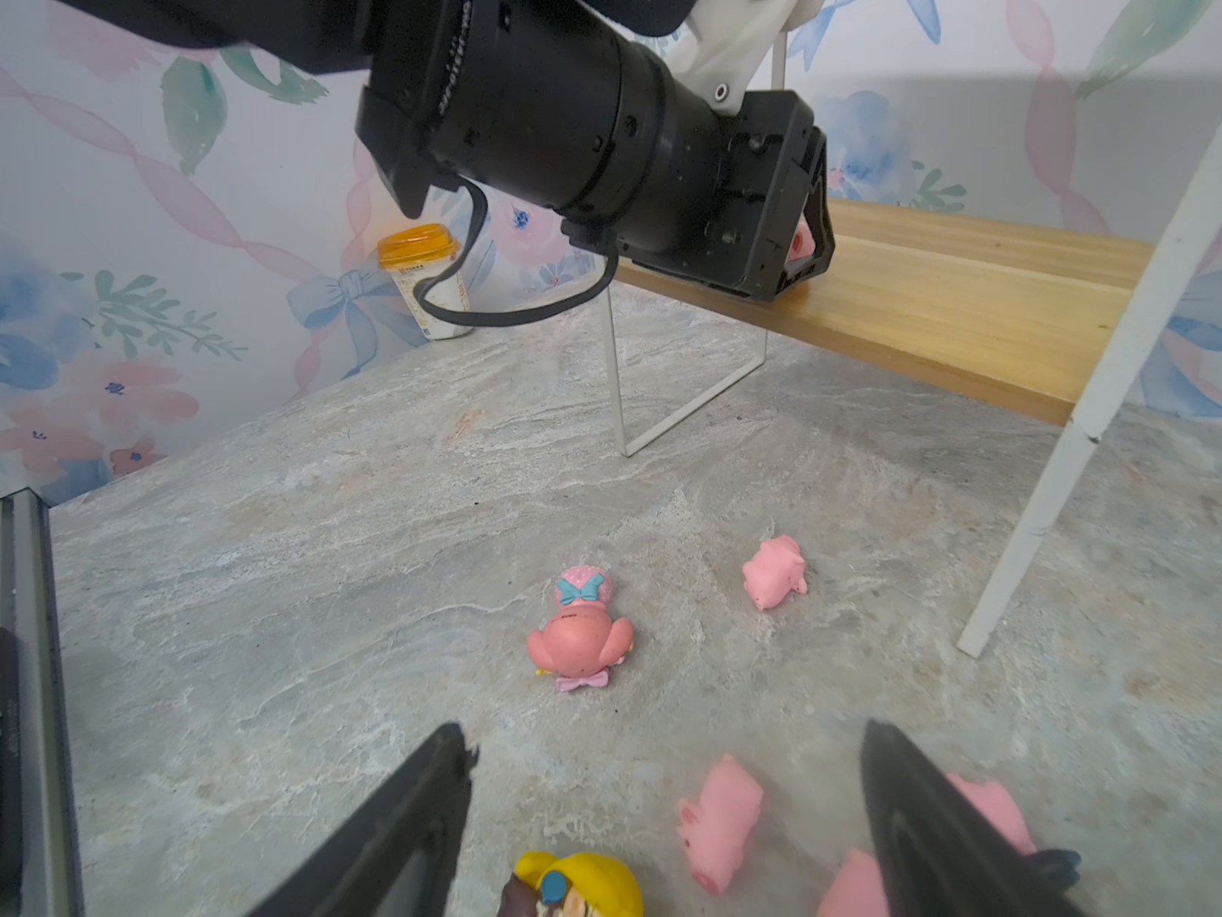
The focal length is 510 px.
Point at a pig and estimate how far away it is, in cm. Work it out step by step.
Position in the image: (717, 823)
Edge pixels: (679, 809), (748, 835)
Apparent size = √((748 − 679)² + (835 − 809)²) = 74 px
Actual size ≈ 3.0 cm
Depth = focal length × actual size ÷ apparent size = 510 × 3.0 ÷ 74 = 20.7 cm
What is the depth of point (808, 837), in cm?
23.5
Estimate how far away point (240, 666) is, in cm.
32.2
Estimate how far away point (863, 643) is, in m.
0.305
